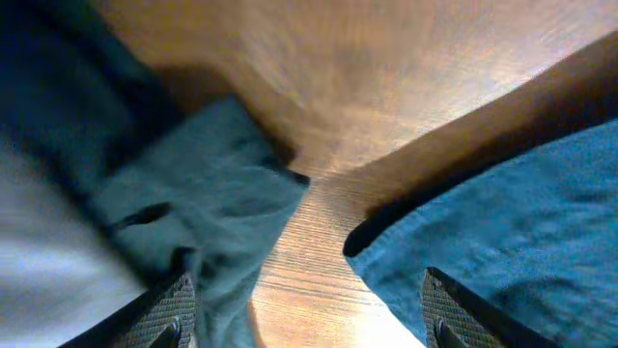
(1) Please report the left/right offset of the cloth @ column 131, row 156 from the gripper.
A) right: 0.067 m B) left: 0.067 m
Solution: B) left: 0.067 m
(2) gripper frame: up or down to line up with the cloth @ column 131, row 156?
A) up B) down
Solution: A) up
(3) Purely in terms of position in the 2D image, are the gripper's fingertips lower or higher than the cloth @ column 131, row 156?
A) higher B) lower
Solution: B) lower
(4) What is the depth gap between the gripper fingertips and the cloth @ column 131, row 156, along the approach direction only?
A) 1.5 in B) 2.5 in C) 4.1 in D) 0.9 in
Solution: A) 1.5 in
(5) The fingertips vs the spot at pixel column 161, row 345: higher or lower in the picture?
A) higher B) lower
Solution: A) higher
